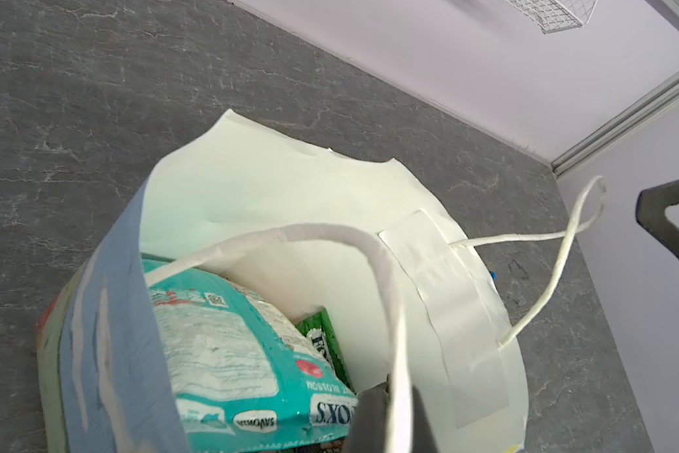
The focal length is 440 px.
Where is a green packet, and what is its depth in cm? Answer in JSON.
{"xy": [317, 324], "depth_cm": 30.6}
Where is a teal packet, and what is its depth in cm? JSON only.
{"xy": [261, 392], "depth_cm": 21.5}
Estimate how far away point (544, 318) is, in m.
0.710
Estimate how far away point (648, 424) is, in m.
0.757
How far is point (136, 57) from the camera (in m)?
0.505
